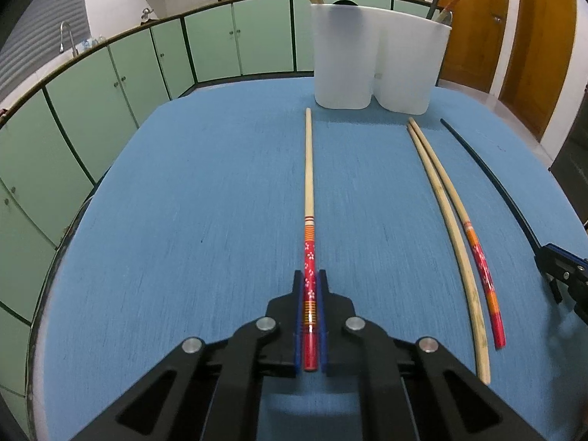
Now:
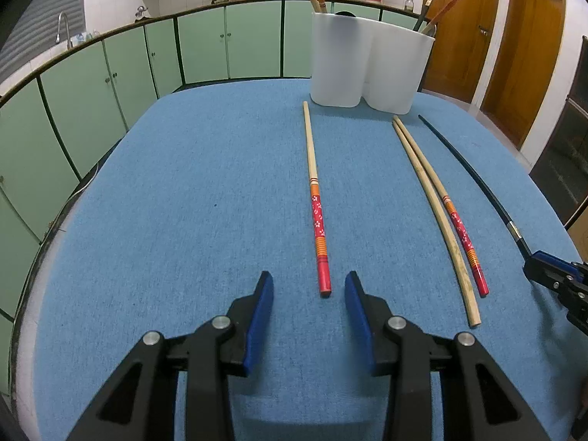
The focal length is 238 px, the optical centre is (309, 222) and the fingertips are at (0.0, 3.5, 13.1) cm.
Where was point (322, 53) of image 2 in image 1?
[323, 49]
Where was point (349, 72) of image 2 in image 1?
[354, 69]
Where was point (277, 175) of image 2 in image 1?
[272, 195]
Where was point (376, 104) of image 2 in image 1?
[389, 104]
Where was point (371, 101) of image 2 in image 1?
[383, 101]
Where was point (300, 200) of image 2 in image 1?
[295, 222]
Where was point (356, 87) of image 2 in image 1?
[365, 85]
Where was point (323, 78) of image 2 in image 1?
[326, 76]
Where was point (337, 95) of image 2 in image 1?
[344, 96]
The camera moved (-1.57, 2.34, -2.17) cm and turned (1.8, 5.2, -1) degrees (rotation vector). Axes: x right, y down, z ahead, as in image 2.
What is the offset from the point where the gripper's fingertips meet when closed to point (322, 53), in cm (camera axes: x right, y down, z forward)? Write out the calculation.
In image 1: (323, 49)
Lens distortion: significant, but it mostly cancels in the depth
With the camera's turn undone = (323, 49) rotated by (-1.8, -5.2, 1) degrees = (304, 61)
Parallax in x = 304 - 322 = -18 px
Pixels from centre = 304 - 309 = -5 px
Depth = (focal length × move right - pixels from centre × move ahead) / parallax = (238 × (-1.57) - (-5) × (-2.17)) / (-18) = (-373.66 - 10.85) / (-18) = -384.51 / (-18) = 21.4 cm
Right of the camera ≈ 1.4 cm
Down from the camera ≈ -18.6 cm
From the fingertips = (right, down, depth) - fingertips = (1.4, -18.6, 21.4) - (0.0, 3.5, 13.1) = (1.4, -22.1, 8.3) cm
If I closed now, would that point be between the fingertips? no
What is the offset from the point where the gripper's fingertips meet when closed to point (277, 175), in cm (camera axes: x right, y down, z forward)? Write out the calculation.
In image 1: (272, 195)
Lens distortion: small
With the camera's turn undone = (272, 195) rotated by (-1.8, -5.2, 1) degrees = (250, 201)
Parallax in x = 250 - 277 = -27 px
Pixels from centre = 250 - 309 = -59 px
Depth = (focal length × move right - pixels from centre × move ahead) / parallax = (238 × (-1.57) - (-59) × (-2.17)) / (-27) = (-373.66 - 128.03) / (-27) = -501.69 / (-27) = 18.6 cm
Right of the camera = (x - centre x) × depth / focal length = (277 - 309) × 18.6 / 238 = -2.5 cm
Down from the camera = (y - centre y) × depth / focal length = (175 - 222) × 18.6 / 238 = -3.7 cm
From the fingertips = (right, down, depth) - fingertips = (-2.5, -3.7, 18.6) - (0.0, 3.5, 13.1) = (-2.5, -7.2, 5.5) cm
If I closed now, would that point be between the fingertips? no
